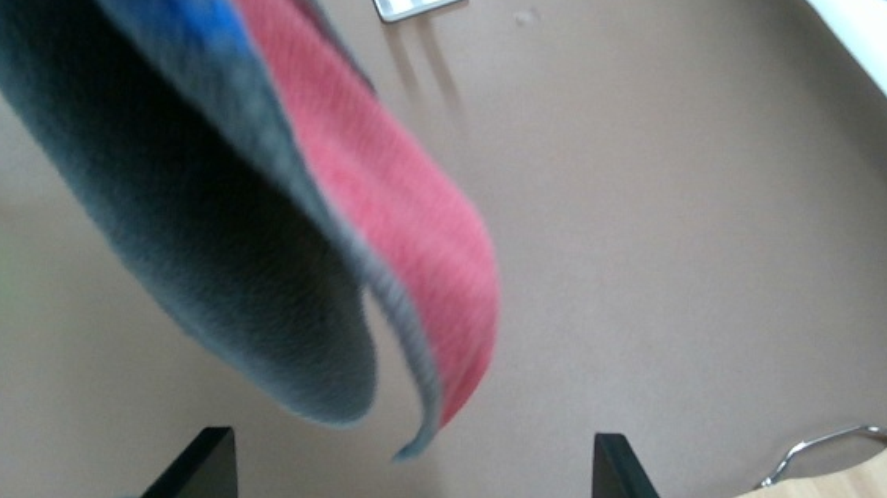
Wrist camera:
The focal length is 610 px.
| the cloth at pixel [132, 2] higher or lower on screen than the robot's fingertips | Higher. |
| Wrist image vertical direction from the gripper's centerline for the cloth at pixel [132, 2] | Up. |
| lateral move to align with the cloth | Left 0.044 m. |
